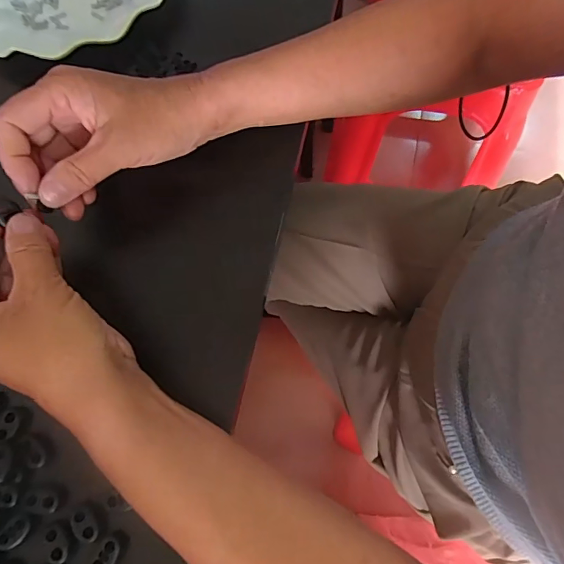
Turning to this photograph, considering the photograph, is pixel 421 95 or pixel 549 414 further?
pixel 421 95

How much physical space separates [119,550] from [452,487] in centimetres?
26.4

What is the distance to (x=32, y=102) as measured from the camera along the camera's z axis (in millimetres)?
261

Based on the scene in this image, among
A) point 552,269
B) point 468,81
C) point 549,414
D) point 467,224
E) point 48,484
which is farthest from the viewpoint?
point 467,224

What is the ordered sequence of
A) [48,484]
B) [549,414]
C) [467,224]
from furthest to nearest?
[467,224], [48,484], [549,414]

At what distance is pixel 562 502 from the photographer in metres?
0.199

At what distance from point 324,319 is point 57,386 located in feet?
0.982

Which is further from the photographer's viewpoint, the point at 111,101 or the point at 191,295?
the point at 191,295

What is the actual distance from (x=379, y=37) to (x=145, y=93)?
0.532 ft

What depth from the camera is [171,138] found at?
285mm

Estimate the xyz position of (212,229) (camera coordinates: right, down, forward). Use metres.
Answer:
(-0.055, -0.043, 0.366)

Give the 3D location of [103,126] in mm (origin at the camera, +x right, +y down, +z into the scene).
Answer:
(-105, -93, 272)

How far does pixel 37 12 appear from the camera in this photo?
0.380 metres

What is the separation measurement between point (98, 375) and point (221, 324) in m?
0.130

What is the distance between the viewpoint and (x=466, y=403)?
0.327m

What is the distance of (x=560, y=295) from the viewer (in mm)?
242

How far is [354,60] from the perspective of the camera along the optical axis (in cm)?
30.1

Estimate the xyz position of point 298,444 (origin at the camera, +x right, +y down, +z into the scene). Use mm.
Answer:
(43, 388, 1106)

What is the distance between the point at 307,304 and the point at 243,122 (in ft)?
0.755

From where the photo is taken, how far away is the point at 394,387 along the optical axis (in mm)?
434

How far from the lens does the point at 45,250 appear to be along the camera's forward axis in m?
0.266

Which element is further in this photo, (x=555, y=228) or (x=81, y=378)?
(x=555, y=228)
